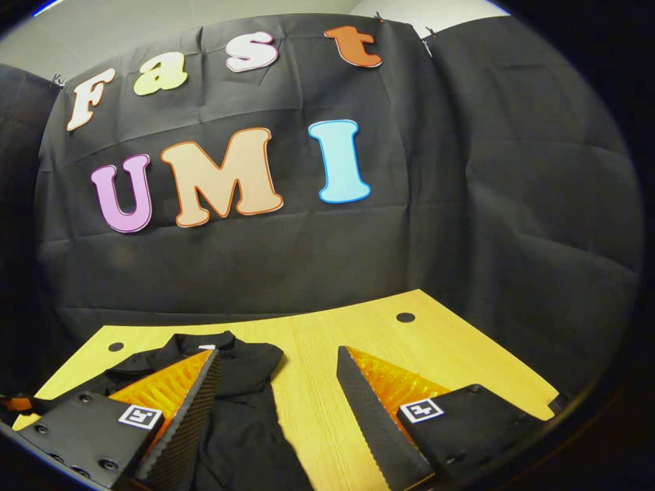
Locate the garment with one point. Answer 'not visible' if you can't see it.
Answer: [243, 420]
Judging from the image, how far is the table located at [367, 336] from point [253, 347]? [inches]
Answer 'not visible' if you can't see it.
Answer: 10.5 inches.
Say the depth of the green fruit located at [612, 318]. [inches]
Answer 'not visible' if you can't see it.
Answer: not visible
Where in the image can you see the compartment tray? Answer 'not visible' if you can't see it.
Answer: not visible
